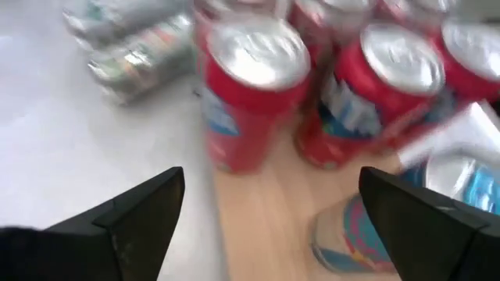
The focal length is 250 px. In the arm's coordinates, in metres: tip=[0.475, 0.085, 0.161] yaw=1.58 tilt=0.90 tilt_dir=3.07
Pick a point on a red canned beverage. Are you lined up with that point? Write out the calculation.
Red canned beverage: pixel (258, 62)
Going straight down, the gripper lands at: (246, 234)
Offset right in the picture ≈ -0.006 m, after correcting for the viewing angle (in raw pixels, the point is right of the landing spot)
Offset up in the picture ≈ 0.064 m
Picture right, in the arm's axes = (cos(yaw), sin(yaw)) = (cos(1.58), sin(1.58)) = (-0.009, 1.000)
Picture up, in the arm's axes = (-sin(yaw), cos(yaw)) = (-1.000, -0.009)
Move = offset right × picture right + offset up × picture up = -0.006 × (-0.009, 1.000) + 0.064 × (-1.000, -0.009) = (-0.064, -0.007) m
Target = tip + move = (0.475, 0.085) + (-0.064, -0.007) = (0.411, 0.078) m
Length of the move = √((-0.064)² + (-0.007)²) = 0.064 m
Lined up (within 0.02 m)? 0.064 ≥ 0.02, so no
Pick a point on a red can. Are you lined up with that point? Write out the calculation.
Red can: pixel (466, 42)
Going straight down, the gripper lands at: (246, 234)
Offset right in the picture ≈ 0.144 m
Offset up in the picture ≈ 0.112 m
Picture right, in the arm's axes = (cos(yaw), sin(yaw)) = (cos(1.58), sin(1.58)) = (-0.009, 1.000)
Picture up, in the arm's axes = (-sin(yaw), cos(yaw)) = (-1.000, -0.009)
Move = offset right × picture right + offset up × picture up = 0.144 × (-0.009, 1.000) + 0.112 × (-1.000, -0.009) = (-0.113, 0.143) m
Target = tip + move = (0.475, 0.085) + (-0.113, 0.143) = (0.362, 0.228) m
Length of the move = √((-0.113)² + 0.143²) = 0.182 m
Lined up (within 0.02 m)? 0.182 ≥ 0.02, so no
